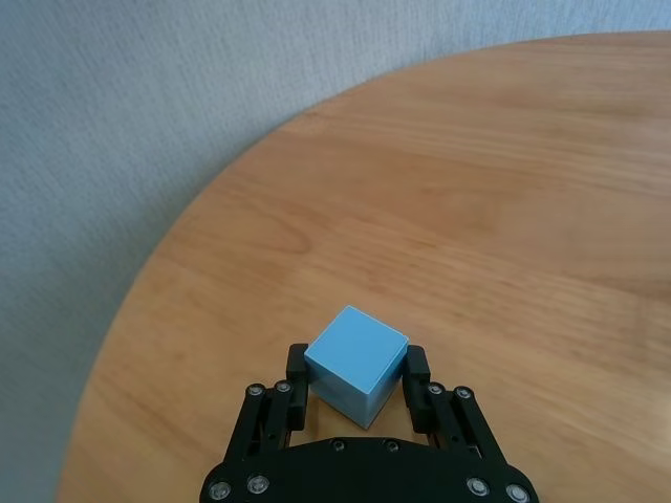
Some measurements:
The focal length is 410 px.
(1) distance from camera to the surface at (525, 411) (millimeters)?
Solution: 166 millimeters
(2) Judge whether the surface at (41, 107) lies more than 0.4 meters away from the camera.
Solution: no
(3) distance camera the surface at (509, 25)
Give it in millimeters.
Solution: 439 millimeters
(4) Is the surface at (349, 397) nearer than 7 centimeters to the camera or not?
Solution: no
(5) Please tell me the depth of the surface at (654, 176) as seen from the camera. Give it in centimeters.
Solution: 24.1 centimeters
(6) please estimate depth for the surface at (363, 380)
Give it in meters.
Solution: 0.150 meters
